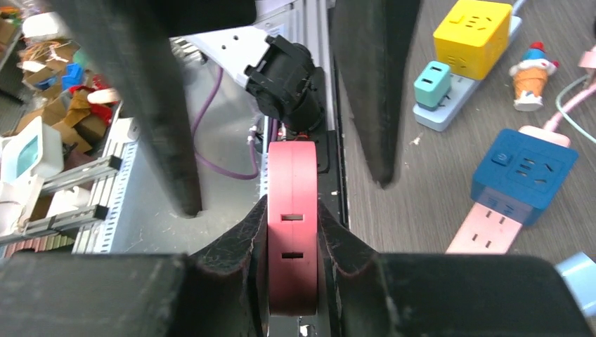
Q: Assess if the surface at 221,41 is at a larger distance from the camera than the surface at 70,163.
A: No.
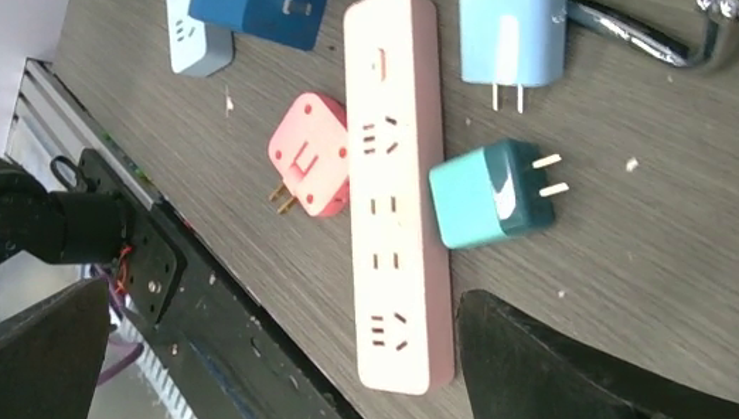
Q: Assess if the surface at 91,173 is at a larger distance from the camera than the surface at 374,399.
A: Yes.
